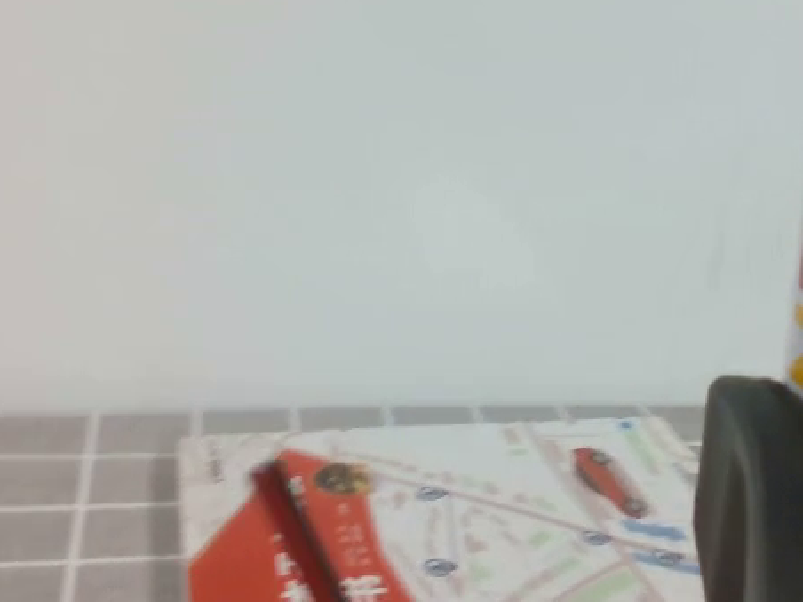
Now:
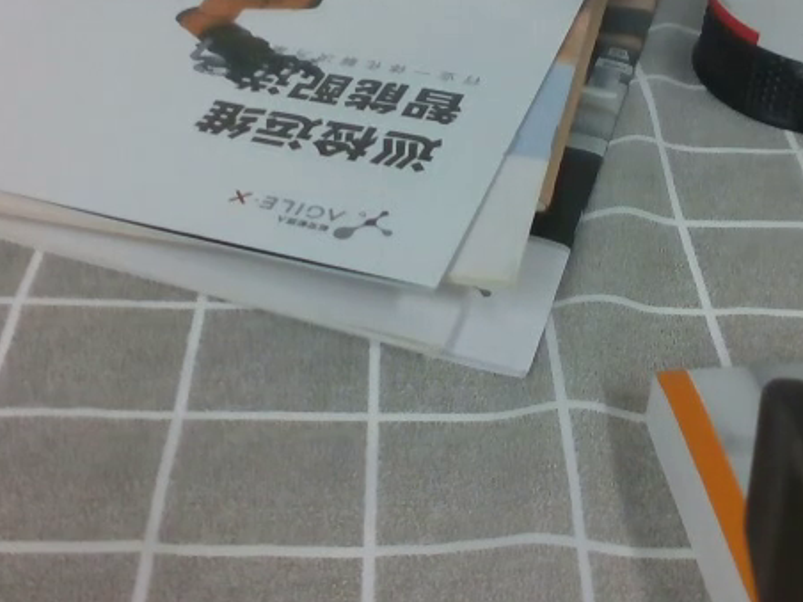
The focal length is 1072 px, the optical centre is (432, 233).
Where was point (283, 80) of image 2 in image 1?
out of view
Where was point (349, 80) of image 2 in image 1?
out of view
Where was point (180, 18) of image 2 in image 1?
out of view
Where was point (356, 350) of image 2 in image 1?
out of view
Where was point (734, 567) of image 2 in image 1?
out of view
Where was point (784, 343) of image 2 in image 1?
out of view
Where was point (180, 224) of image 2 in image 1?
out of view
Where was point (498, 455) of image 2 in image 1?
out of view
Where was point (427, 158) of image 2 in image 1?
out of view
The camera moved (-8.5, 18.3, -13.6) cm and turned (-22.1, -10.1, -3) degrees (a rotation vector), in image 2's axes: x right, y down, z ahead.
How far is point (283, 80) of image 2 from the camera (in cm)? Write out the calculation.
In image 1: out of view, so can't triangulate
Depth ≈ 36.2 cm
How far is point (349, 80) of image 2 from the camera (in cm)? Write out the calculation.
In image 1: out of view, so can't triangulate
Depth ≈ 36.3 cm
